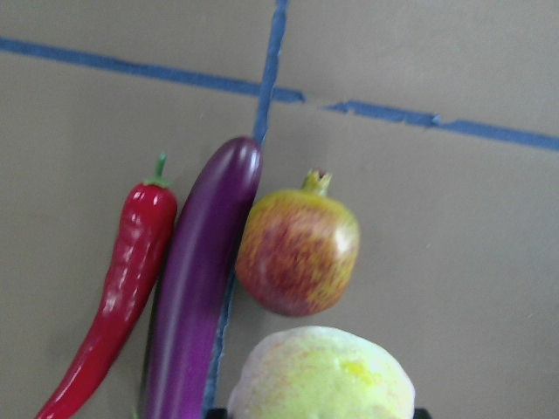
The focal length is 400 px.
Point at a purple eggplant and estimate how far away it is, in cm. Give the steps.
Location: (214, 214)
Opposite edges: (165, 270), (226, 285)
Span in pixels = sqrt((226 - 165)**2 + (285 - 270)**2) = 63 px
Physical span ~ 4.0 cm
Distance = focal length * physical span / span in pixels = 400 * 4.0 / 63 = 25.4 cm
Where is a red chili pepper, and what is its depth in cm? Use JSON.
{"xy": [148, 214], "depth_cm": 25.6}
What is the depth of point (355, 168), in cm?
29.2
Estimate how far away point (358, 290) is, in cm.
29.0
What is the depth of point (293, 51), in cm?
29.3
